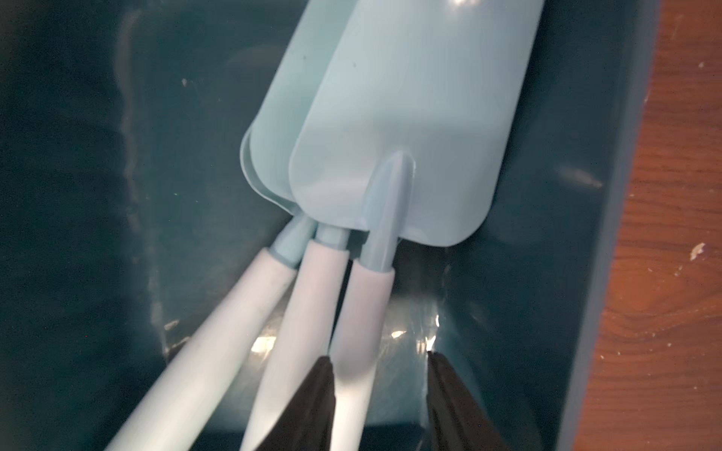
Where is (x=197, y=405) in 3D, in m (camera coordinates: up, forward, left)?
(-0.064, 0.096, 0.063)

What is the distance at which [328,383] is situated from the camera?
3.27 inches

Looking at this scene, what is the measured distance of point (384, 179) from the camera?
0.093 m

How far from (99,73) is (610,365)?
0.947 ft

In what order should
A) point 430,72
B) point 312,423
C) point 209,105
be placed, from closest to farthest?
point 312,423 → point 430,72 → point 209,105

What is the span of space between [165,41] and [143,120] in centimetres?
3.2

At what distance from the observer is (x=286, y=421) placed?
6.5 cm

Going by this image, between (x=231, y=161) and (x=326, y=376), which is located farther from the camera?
(x=231, y=161)

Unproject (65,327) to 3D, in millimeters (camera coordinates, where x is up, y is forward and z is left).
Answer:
(-34, 89, 105)

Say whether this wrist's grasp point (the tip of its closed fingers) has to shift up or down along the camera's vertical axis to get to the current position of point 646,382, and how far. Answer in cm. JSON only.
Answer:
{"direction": "down", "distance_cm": 4.2}

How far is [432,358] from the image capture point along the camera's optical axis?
89 mm

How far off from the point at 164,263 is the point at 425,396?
14.5 centimetres

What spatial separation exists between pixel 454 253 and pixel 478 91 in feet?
0.223

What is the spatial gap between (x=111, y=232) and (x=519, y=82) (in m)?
0.166

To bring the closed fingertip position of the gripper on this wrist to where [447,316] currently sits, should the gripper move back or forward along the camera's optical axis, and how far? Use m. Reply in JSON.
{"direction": "forward", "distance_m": 0.036}

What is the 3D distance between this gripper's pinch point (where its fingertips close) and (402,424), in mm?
69

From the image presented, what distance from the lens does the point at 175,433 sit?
0.306ft

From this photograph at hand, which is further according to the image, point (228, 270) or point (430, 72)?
point (228, 270)

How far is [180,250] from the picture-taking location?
0.375 ft

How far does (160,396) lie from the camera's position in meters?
0.094

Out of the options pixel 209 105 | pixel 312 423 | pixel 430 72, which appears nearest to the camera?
pixel 312 423

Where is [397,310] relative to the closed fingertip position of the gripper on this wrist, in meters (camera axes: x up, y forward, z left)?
(0.009, 0.038, -0.012)

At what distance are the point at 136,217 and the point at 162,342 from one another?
55mm

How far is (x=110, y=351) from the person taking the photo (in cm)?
10.3

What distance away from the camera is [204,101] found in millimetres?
109

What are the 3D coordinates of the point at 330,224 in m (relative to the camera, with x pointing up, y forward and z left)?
(0.000, 0.097, 0.013)
